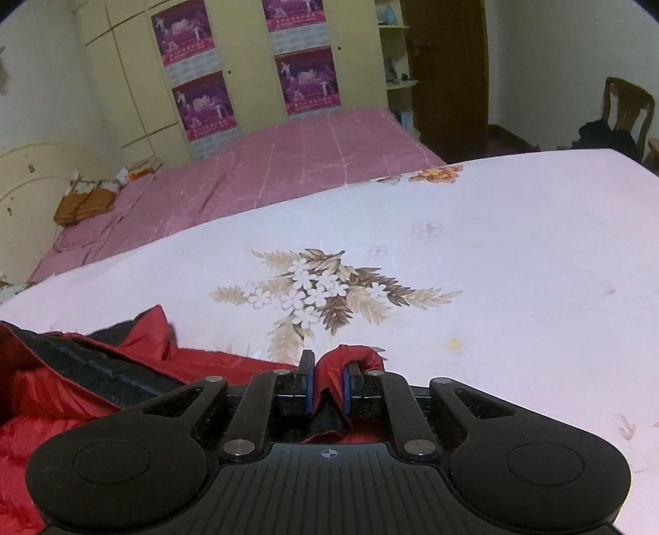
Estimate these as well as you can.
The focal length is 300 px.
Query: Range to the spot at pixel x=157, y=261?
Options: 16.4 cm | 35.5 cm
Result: 35.5 cm
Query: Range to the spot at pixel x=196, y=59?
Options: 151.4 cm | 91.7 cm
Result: 151.4 cm
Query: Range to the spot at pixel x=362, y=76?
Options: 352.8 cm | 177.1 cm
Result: 177.1 cm
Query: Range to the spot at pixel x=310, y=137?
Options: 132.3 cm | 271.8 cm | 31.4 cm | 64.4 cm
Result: 132.3 cm
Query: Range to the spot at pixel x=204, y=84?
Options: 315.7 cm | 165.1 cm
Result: 165.1 cm
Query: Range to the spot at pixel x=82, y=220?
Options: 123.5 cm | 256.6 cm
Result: 123.5 cm
